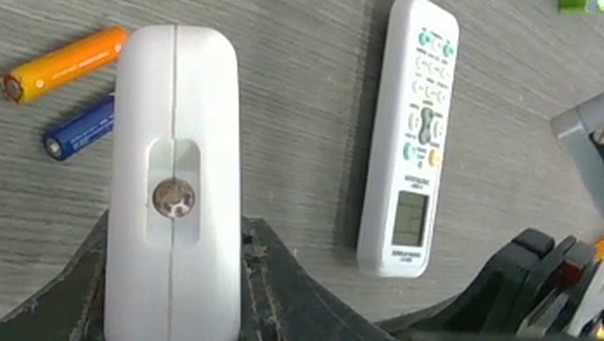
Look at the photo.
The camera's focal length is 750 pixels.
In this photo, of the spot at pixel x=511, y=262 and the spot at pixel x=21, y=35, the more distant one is the spot at pixel x=511, y=262.
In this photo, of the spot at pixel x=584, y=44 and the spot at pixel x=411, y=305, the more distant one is the spot at pixel x=584, y=44.
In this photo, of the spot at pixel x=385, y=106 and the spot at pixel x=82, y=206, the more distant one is the spot at pixel x=385, y=106.
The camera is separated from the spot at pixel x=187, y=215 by 0.096 m.
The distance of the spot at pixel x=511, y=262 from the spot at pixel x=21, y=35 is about 0.167 m.
